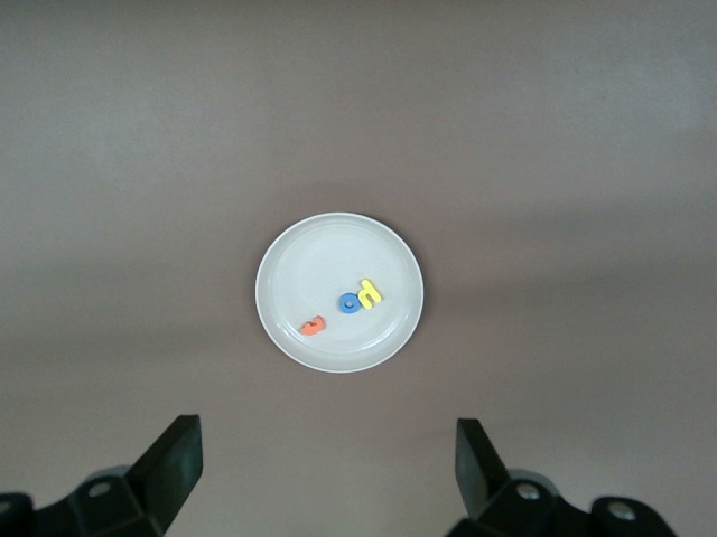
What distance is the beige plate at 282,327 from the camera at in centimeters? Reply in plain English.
The camera depth at the beige plate at 282,327 is 53.7 cm.

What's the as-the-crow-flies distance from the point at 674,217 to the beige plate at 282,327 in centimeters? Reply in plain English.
The vector from the point at 674,217 to the beige plate at 282,327 has a length of 49.0 cm.

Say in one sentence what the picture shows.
The picture shows a white plate holding three small letter-shaped pieces on a plain surface, with a black gripper's fingers at the bottom edge.

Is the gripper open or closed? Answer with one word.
Open

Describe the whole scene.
A round white plate sits on a plain grayish-brown surface, seen from above. On the plate are three small colorful pieces shaped like letters: one orange, one blue and one yellow. Two black gripper fingers reach in from the bottom corners of the picture.

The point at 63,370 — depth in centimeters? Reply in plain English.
Measured from the camera, the point at 63,370 is 56.5 cm away.

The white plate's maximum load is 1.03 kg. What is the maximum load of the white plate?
The white plate's maximum load is 1.03 kg.

